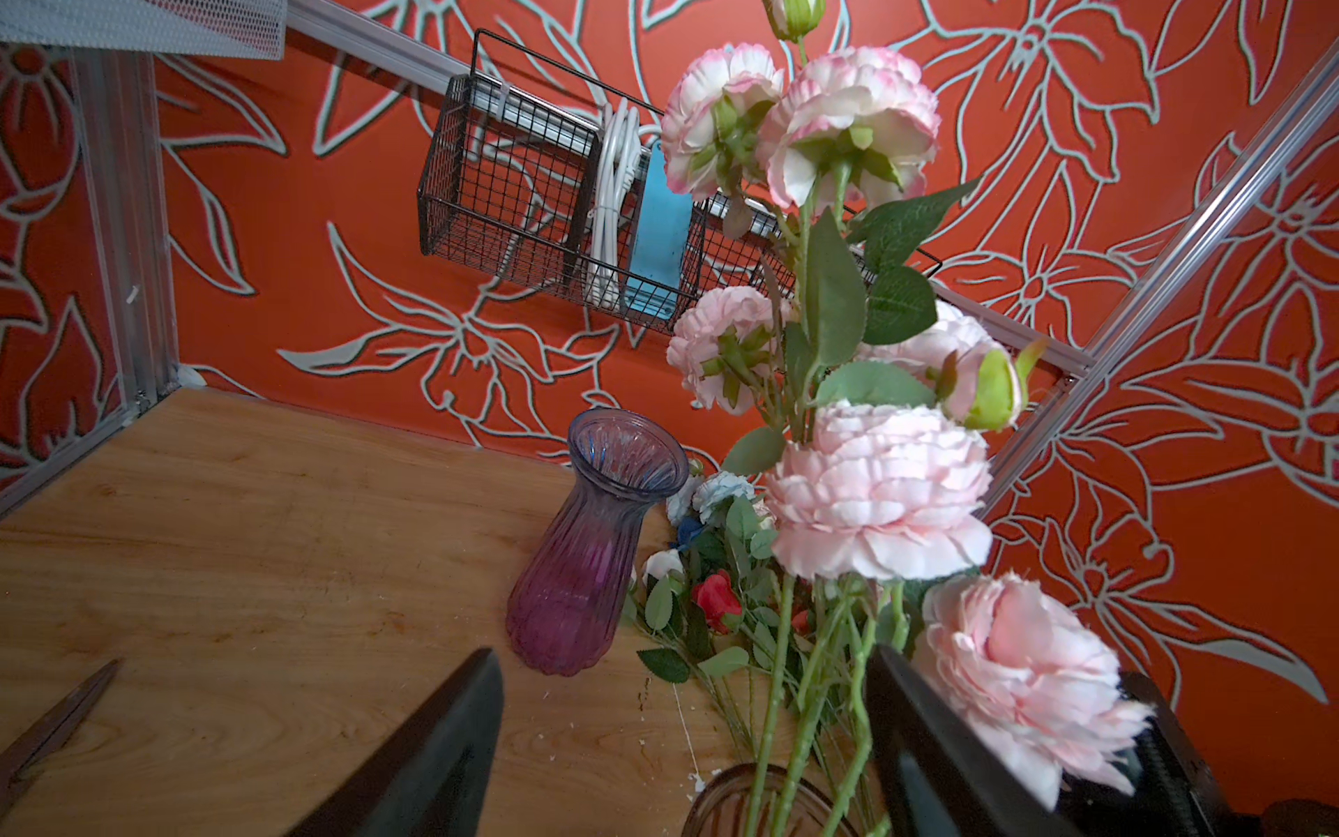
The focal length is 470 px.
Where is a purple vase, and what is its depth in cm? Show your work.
Pixel: (630, 463)
Edges: (550, 673), (640, 417)
Span in the image = sqrt((640 - 550)^2 + (673 - 417)^2) = 271 px
Actual span: about 22.7 cm
Depth = focal length * actual span / span in the image = 470 * 22.7 / 271 = 39.4 cm
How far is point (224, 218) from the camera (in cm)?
48.0
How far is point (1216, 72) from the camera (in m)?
0.566
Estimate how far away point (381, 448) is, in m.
0.564
